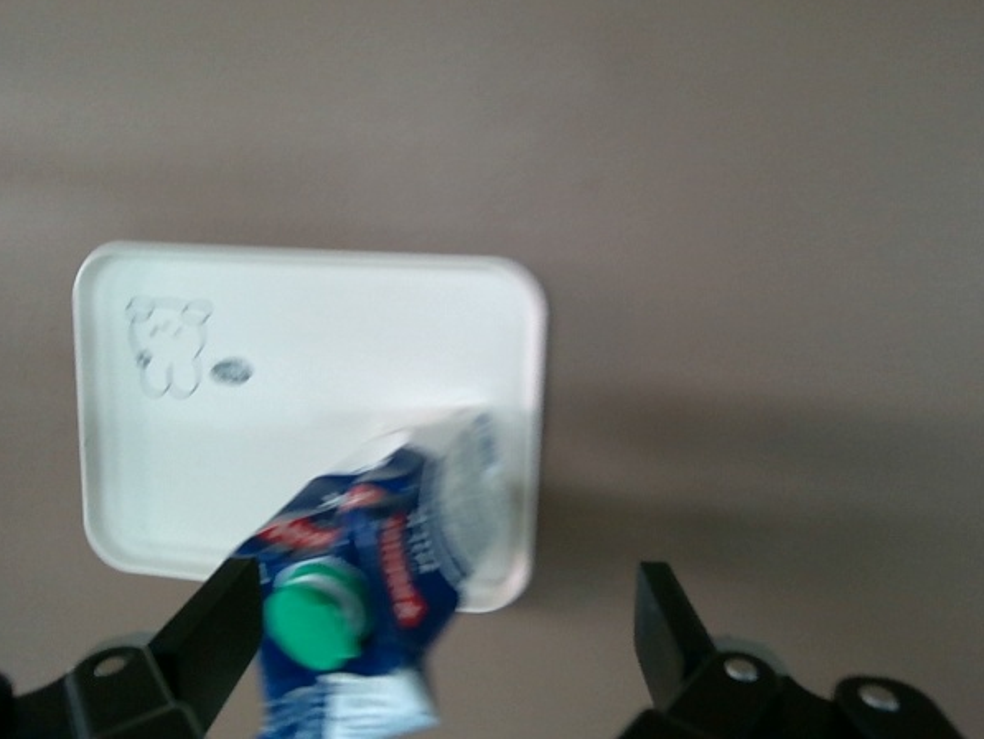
**The green cap at (x=315, y=621) sideways from the fingers: how far in centimetres? Return JSON. Use signs: + is right.**
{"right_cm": -4.6}

**The tray at (x=294, y=393) is the target. How far do I shift sideways and vertically to align in centimetres? Return JSON. Count right and down as positive.**
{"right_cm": -11.6, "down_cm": -0.1}

**Forward distance along the approach axis, fingertips to the milk at (x=376, y=566) in centimetres? Return JSON.**
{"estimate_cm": 4.9}

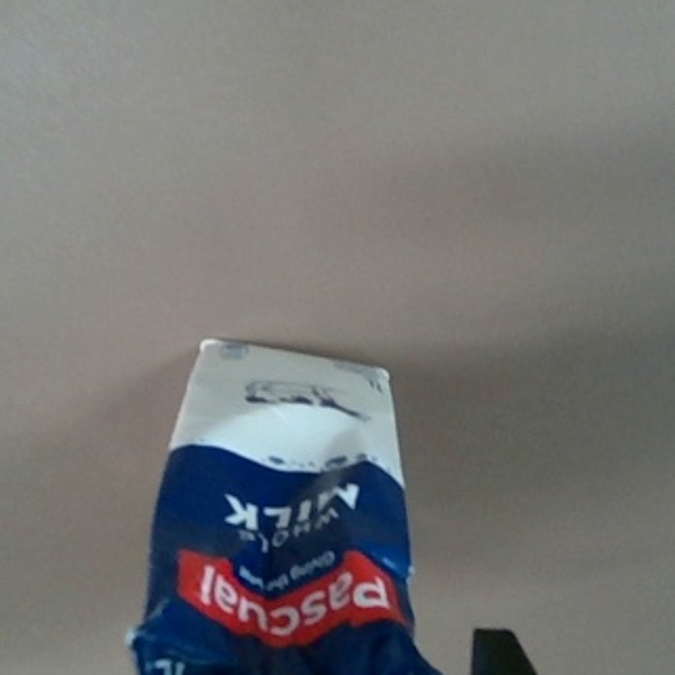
**The milk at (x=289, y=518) sideways from the fingers: how far in centimetres? Return JSON. Count right as positive.**
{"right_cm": 1.0}

**Forward distance along the approach axis, fingertips to the milk in centimetres? Return JSON.**
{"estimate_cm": 3.5}

